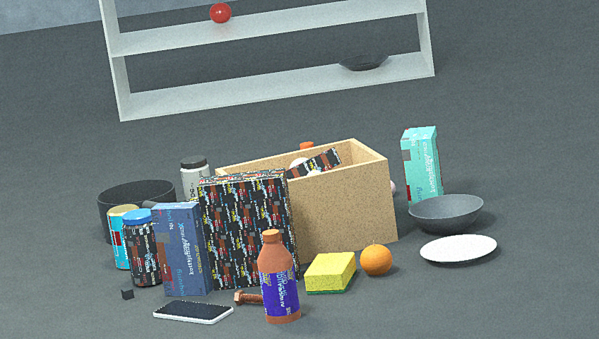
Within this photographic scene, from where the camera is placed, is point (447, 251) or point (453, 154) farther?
point (453, 154)

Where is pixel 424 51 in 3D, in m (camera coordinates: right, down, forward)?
(0.359, -0.339, 4.714)

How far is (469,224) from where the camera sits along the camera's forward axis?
10.613ft

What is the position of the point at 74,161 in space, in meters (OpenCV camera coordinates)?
(-0.579, -0.021, 4.209)

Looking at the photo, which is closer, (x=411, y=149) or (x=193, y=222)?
(x=193, y=222)

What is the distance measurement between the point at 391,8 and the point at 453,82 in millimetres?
294

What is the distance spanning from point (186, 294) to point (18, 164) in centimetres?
128.3

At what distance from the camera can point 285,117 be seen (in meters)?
4.336

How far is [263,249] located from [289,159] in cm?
48.3

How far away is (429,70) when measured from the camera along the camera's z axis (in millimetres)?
4592

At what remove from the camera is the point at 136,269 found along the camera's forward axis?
125.14 inches

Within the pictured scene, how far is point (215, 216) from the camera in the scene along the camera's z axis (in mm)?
3074

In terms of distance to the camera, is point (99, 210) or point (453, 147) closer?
point (99, 210)

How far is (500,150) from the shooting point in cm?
375.0

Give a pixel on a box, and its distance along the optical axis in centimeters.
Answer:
(181,248), 308.3 centimeters

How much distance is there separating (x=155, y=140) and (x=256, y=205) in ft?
4.215

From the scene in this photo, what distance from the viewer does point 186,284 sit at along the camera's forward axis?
122.20 inches

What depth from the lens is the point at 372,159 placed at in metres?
3.252

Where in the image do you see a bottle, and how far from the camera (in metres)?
(277, 280), 2.879 metres
